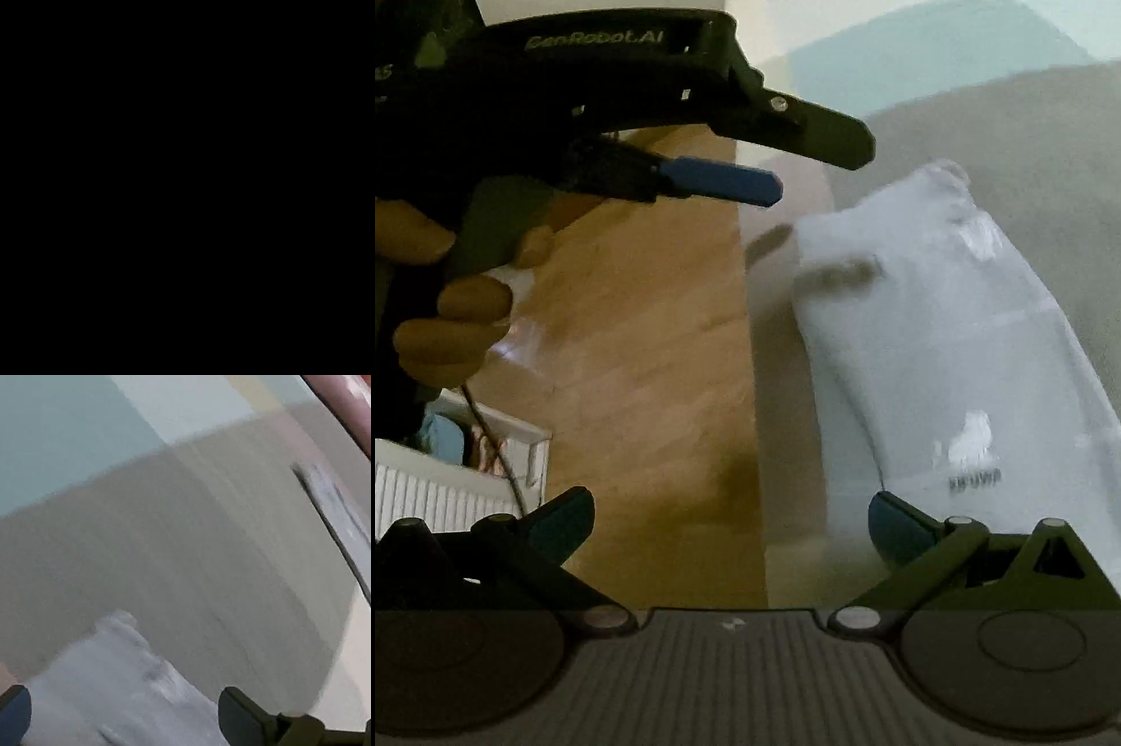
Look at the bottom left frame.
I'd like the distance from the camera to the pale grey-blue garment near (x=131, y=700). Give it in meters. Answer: ~0.196 meters.
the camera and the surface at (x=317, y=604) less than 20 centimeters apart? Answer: No.
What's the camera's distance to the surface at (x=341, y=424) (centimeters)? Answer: ~89.4 centimeters.
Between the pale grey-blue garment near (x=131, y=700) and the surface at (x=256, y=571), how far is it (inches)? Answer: ~6.3 inches.
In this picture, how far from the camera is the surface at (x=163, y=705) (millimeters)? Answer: ~205 millimeters.
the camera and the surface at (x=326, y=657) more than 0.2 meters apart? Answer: Yes.
